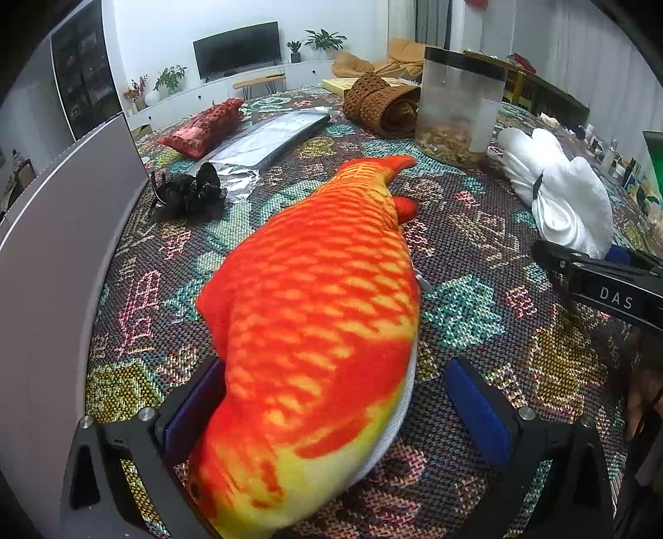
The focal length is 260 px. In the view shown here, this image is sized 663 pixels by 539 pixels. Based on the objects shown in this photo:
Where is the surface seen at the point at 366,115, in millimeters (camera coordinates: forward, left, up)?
(228, -34, 181)

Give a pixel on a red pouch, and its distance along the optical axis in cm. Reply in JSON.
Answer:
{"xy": [203, 128], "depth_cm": 22.6}

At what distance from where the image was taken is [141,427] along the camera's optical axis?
1.99 inches

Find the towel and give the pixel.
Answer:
(559,199)

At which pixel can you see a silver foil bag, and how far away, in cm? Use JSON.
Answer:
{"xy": [265, 141], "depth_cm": 22.3}

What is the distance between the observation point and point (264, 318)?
0.212 feet

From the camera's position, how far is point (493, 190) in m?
0.18

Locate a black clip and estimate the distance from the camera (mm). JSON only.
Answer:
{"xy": [190, 190], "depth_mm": 155}

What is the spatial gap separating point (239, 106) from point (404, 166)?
0.28 meters

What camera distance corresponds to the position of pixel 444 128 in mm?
180

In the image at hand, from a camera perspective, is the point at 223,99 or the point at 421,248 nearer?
the point at 421,248

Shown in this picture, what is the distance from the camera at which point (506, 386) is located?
94 millimetres

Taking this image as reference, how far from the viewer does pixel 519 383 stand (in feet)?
0.31

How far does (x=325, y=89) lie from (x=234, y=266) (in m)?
0.50

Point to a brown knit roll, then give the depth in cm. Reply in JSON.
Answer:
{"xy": [381, 103], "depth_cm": 20.9}

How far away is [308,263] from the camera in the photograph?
69 mm

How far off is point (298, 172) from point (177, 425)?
0.20 metres

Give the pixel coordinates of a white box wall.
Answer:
[62,248]

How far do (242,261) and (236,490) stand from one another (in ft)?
0.23

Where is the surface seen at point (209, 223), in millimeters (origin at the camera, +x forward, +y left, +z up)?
(164, 90, 44)

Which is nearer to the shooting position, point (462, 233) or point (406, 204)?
point (406, 204)

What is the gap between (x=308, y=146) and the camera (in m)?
0.23

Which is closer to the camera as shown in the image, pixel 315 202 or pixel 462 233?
pixel 315 202
